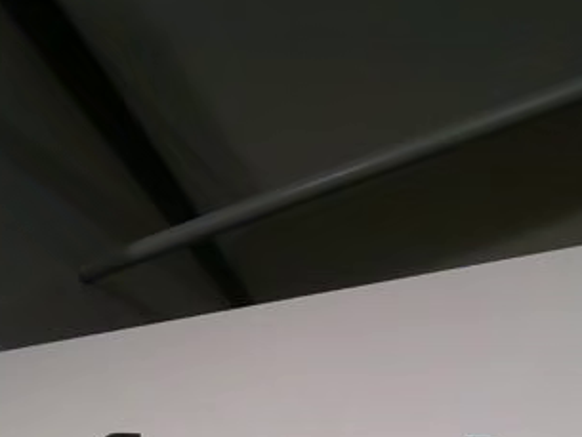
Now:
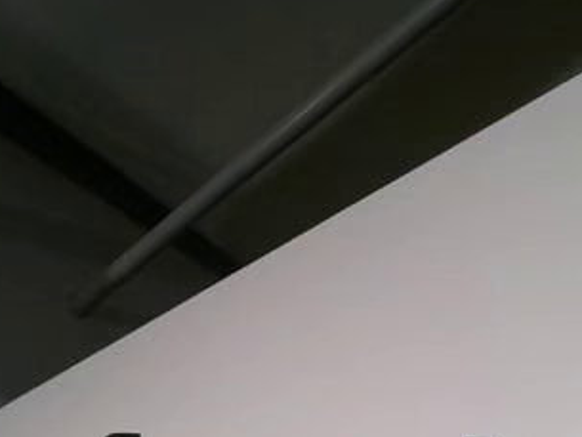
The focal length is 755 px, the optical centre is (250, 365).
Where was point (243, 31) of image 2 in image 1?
[331, 66]
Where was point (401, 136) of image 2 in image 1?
[438, 215]
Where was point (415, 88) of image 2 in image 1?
[467, 175]
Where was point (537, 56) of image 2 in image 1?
out of view
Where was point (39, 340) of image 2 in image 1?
[38, 295]
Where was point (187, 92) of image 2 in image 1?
[256, 104]
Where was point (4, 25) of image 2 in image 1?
out of view
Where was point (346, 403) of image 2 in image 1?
out of view
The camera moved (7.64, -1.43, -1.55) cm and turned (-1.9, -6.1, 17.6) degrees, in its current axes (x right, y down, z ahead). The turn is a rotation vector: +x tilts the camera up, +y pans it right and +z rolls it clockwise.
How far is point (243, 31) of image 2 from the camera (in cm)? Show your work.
In image 1: (331, 66)
Lens distortion: small
Without the rotation = (331, 66) rotated by (1.9, 6.1, -17.6) degrees = (313, 10)
Shift in x = 313 − 243 = 70 px
Pixels from centre = 313 − 250 = 63 px
Depth = (focal length × move right − pixels from centre × move ahead) / shift = (755 × 7.64 − 63 × (-1.55)) / 70 = (5768.2 − (-97.65)) / 70 = 5865.85 / 70 = 83.8 cm
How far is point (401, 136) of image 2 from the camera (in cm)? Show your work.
In image 1: (438, 215)
Lens distortion: small
Without the rotation = (438, 215) rotated by (1.9, 6.1, -17.6) degrees = (466, 120)
Shift in x = 466 − 401 = 65 px
Pixels from centre = 466 − 250 = 216 px
Depth = (focal length × move right − pixels from centre × move ahead) / shift = (755 × 7.64 − 216 × (-1.55)) / 65 = (5768.2 − (-334.8)) / 65 = 6103 / 65 = 93.9 cm
